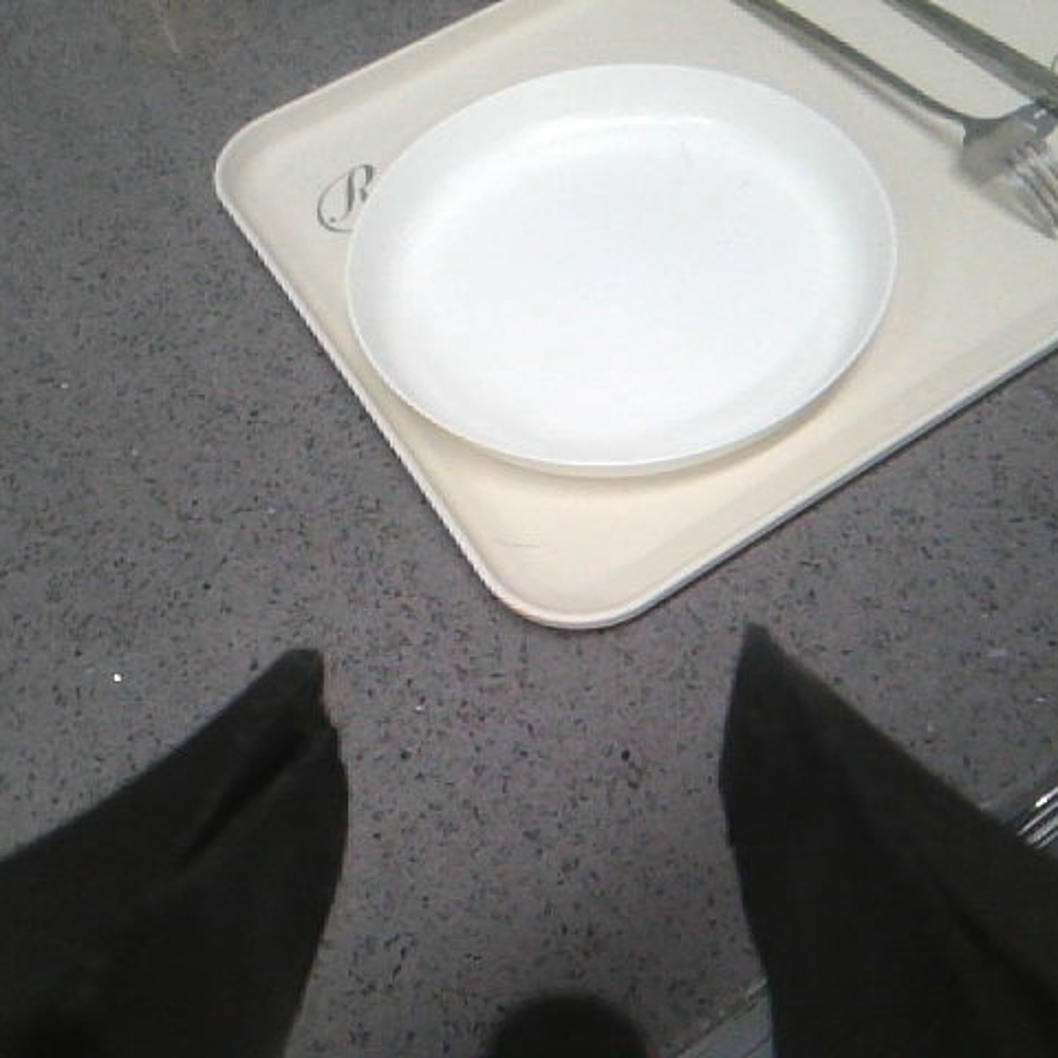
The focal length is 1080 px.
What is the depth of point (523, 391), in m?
0.35
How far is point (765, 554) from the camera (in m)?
0.32
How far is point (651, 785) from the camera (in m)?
0.28
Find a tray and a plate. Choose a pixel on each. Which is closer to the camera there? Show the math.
Tray: at (576, 552), depth ≈ 32.2 cm
Plate: at (620, 265), depth ≈ 38.1 cm
Comparison: 32.2 < 38.1
Closer to the camera: tray
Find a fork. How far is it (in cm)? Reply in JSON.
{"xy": [1008, 144], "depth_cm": 37.6}
